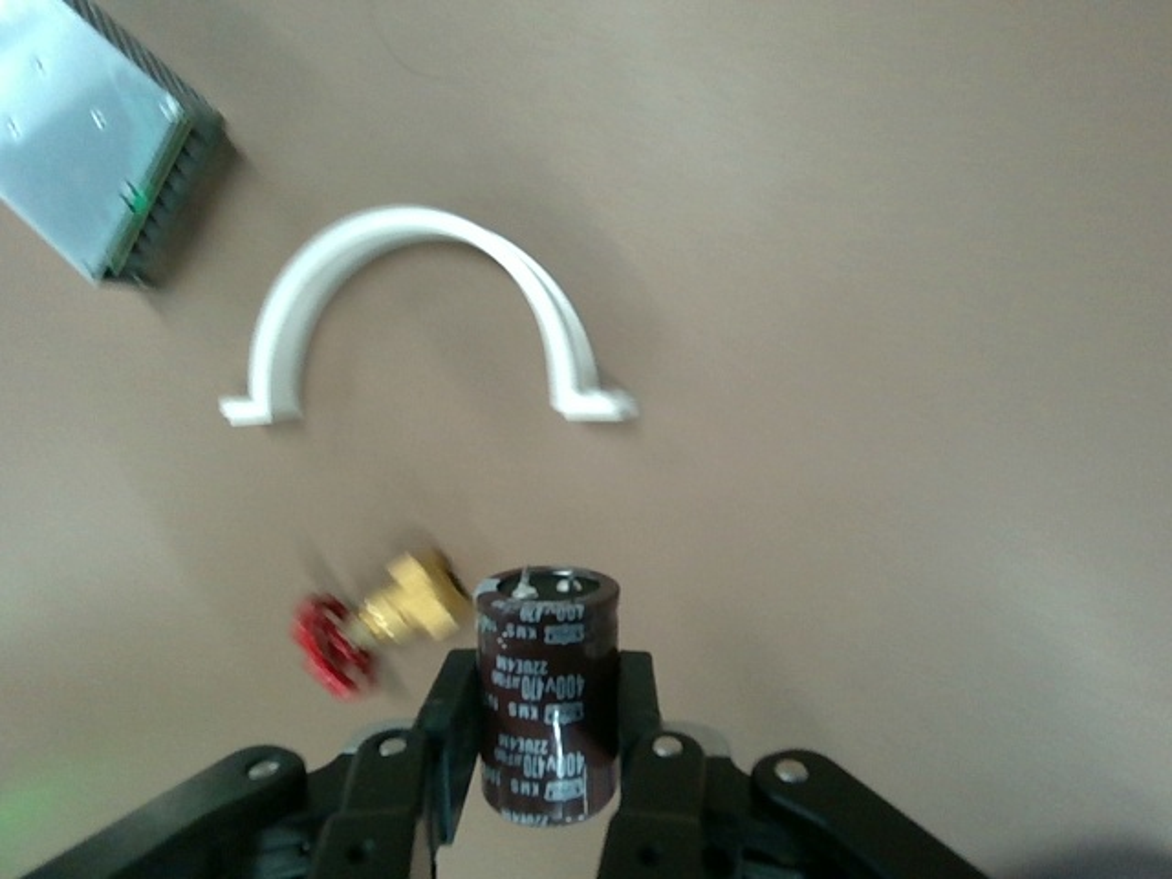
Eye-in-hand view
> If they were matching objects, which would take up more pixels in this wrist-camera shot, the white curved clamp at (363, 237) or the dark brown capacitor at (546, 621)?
the dark brown capacitor
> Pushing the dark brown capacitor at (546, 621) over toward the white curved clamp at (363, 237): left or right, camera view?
left
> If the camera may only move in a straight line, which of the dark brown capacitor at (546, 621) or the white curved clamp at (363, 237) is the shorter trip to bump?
the dark brown capacitor
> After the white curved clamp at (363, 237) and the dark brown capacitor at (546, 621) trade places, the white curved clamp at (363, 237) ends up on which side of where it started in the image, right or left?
right
